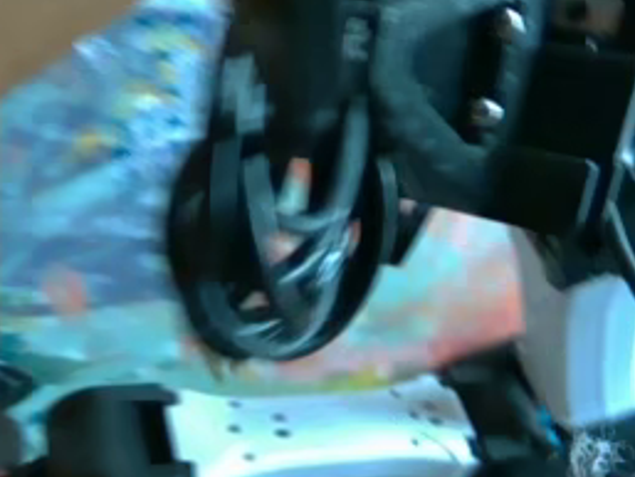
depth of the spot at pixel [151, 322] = 1.282 metres
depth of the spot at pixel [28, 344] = 1.233 metres
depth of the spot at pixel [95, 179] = 1.041 metres
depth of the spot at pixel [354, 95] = 0.157 metres
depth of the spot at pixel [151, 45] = 0.925 metres
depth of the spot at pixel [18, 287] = 1.142 metres
